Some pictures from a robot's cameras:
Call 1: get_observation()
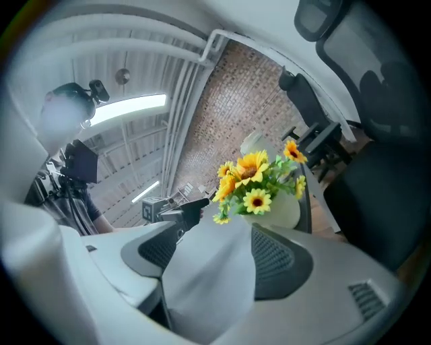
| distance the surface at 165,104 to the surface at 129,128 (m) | 0.90 |
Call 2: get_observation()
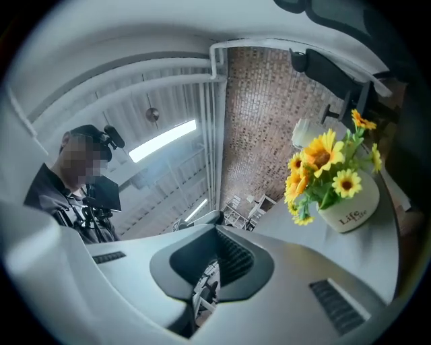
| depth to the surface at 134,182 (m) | 1.73 |
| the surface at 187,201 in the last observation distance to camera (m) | 3.94 |
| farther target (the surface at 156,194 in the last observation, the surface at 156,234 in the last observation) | surface at 156,234 in the last observation |
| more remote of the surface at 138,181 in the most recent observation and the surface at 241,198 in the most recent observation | surface at 241,198 in the most recent observation |
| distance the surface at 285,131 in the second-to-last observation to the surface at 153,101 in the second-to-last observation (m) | 2.01 |
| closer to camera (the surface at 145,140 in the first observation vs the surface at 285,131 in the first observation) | surface at 285,131 in the first observation |
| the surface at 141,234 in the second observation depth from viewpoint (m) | 2.61 |
